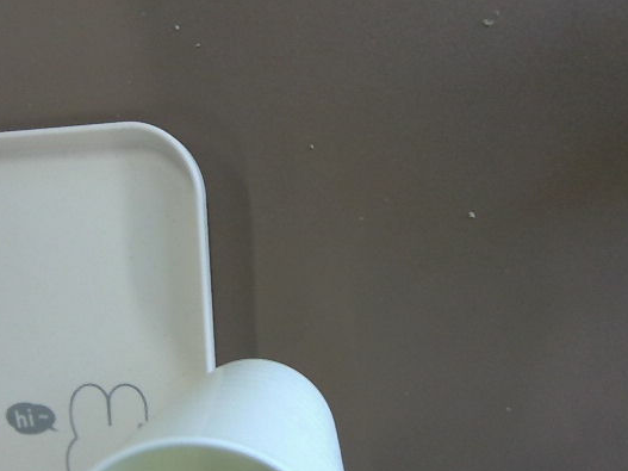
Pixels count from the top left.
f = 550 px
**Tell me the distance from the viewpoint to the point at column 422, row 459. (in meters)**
Roughly 0.240 m.

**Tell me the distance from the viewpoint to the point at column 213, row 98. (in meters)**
Roughly 0.247 m.

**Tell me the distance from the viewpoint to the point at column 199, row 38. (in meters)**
Roughly 0.246 m.

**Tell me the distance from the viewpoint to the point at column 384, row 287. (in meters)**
Roughly 0.238 m.

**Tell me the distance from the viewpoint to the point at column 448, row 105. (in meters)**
Roughly 0.228 m.

